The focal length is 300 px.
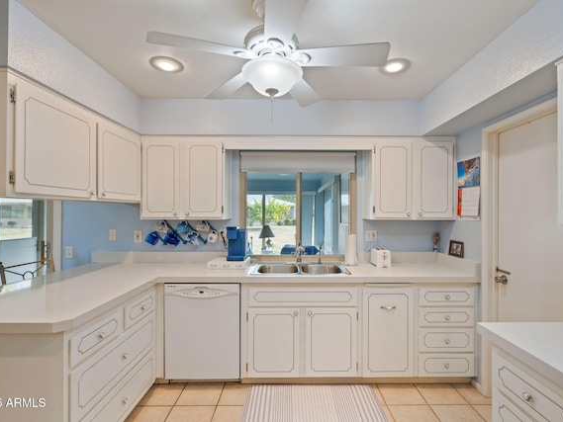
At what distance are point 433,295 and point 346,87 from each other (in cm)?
178

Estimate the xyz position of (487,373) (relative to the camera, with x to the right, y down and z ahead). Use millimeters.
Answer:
(1547, 1219, 2225)

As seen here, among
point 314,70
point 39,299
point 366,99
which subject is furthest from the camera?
point 366,99

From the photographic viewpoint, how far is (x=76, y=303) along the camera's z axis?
1650 millimetres

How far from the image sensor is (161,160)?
272cm

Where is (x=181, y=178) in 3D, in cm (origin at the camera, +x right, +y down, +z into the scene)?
(-89, -29, 272)

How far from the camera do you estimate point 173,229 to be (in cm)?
298

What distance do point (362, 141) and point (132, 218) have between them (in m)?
2.30

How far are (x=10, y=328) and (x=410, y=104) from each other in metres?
3.06

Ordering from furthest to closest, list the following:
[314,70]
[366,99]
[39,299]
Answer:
[366,99] → [314,70] → [39,299]

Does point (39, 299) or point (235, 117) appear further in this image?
point (235, 117)

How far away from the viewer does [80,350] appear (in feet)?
4.98

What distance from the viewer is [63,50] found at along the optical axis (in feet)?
5.93

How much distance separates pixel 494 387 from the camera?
137 centimetres

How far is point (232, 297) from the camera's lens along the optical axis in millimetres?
2355

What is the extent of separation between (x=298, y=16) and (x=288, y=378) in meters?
2.38

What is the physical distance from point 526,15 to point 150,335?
9.84ft

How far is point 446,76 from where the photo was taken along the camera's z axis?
2158 millimetres

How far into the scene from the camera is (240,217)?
3.04 m

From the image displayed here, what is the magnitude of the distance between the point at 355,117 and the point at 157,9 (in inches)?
68.4

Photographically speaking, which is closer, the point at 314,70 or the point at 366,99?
the point at 314,70

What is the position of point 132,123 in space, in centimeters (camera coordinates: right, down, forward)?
(-125, -74, 259)

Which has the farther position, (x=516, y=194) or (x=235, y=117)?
(x=235, y=117)
